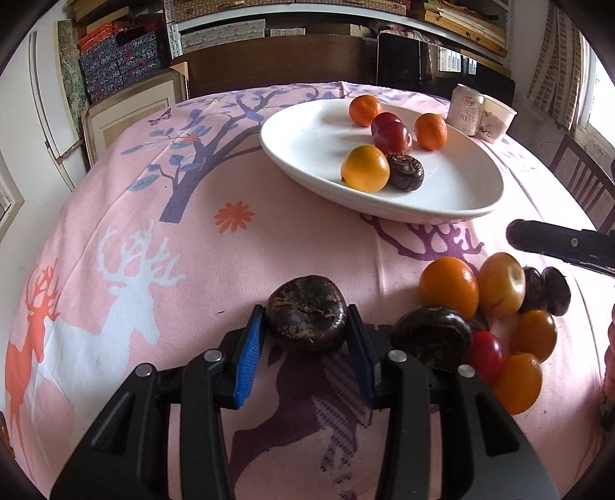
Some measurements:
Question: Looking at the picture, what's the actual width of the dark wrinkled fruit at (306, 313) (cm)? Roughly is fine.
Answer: 4 cm

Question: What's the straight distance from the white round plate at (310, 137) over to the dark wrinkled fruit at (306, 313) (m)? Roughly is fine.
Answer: 0.21 m

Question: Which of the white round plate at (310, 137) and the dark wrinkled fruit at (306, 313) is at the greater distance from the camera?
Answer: the white round plate

